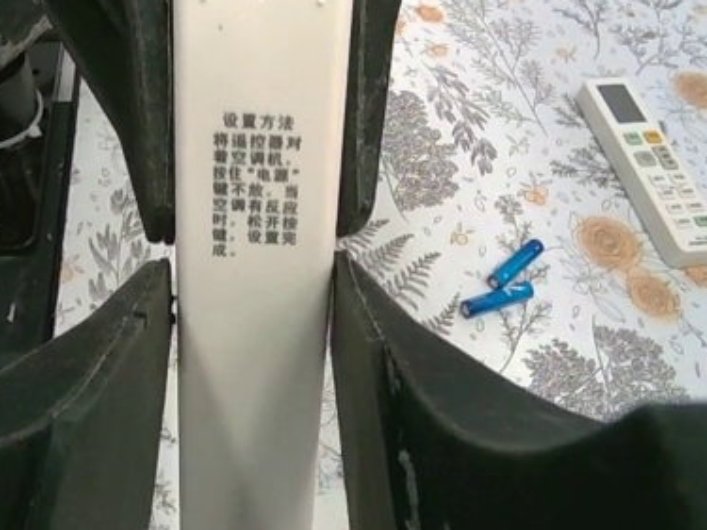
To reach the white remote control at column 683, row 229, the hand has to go right.
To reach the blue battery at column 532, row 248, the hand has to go right.
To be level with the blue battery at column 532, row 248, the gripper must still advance 17.4 centimeters.
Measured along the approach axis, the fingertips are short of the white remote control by 18.3 centimeters.
